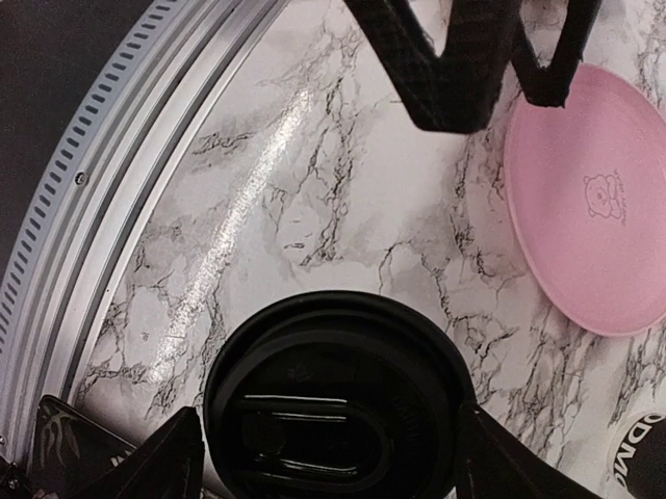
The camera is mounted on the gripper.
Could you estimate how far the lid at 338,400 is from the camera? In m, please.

0.094

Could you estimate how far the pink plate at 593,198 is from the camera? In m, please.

0.209

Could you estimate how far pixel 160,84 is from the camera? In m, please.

0.238

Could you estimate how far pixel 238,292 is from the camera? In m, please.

0.219

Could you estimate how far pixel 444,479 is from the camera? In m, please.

0.090

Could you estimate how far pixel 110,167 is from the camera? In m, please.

0.233

